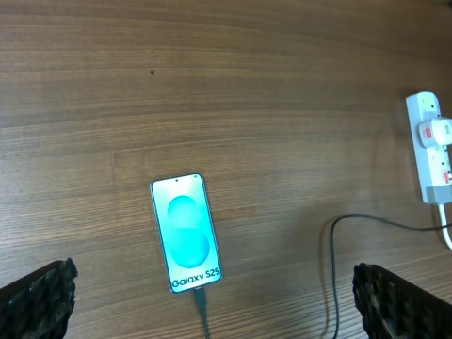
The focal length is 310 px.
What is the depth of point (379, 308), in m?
0.088
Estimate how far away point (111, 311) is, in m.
0.361
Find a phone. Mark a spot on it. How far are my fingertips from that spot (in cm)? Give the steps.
Where the fingertips would meet: at (217, 278), depth ≈ 9.5 cm
Phone: at (180, 202), depth ≈ 40.0 cm
Forward = object depth - fingertip depth = 40.0 - 9.5 = 30.5 cm
Right of the fingertips ≈ -5.1 cm
Down from the fingertips ≈ 0.9 cm
Total distance = √(forward² + right² + down²) = √(30.5² + (-5.1)² + 0.9²) = 30.9 cm
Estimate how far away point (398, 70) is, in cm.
58.0
